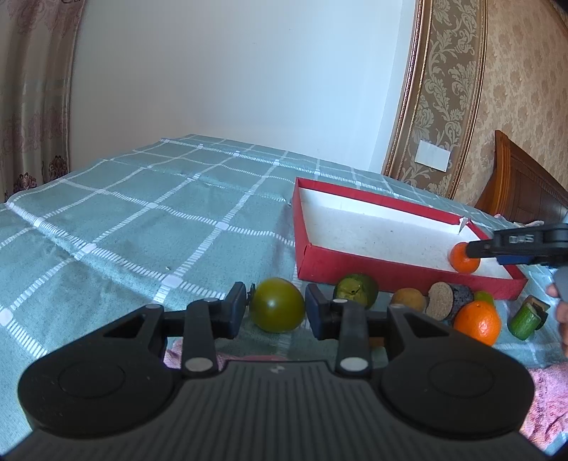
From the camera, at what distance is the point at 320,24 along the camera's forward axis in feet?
2.347

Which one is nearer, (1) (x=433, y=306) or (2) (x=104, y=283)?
(2) (x=104, y=283)

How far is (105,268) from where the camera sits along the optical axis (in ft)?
0.571

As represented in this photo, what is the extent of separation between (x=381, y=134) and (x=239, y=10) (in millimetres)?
686

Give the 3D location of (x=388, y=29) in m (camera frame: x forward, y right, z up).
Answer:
(0.724, 0.418, 0.725)

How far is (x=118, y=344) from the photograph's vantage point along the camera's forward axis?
2.39 inches

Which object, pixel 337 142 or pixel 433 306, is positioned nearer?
pixel 433 306

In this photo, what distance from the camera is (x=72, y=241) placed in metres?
0.189

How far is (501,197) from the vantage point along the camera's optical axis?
35.25 inches

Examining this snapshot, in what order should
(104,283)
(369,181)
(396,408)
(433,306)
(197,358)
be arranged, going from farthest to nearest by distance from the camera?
1. (369,181)
2. (433,306)
3. (104,283)
4. (197,358)
5. (396,408)

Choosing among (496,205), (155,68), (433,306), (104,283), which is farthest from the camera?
(496,205)

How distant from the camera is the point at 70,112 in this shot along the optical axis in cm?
72.9

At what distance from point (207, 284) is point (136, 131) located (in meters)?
0.872

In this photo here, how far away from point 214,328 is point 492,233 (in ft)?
2.146

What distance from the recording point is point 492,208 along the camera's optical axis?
3.056ft

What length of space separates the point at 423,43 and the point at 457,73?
201 millimetres

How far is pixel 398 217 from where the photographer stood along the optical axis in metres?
0.380

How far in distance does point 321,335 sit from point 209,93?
2.930 feet

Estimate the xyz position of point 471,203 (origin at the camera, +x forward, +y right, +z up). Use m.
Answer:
(1.062, 0.979, 0.101)

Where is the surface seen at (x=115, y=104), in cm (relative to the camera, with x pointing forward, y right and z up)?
(76.7, -58.7, 43.6)

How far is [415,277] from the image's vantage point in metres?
0.206

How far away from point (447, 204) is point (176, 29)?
3.321ft

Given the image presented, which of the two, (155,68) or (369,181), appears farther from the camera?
(155,68)
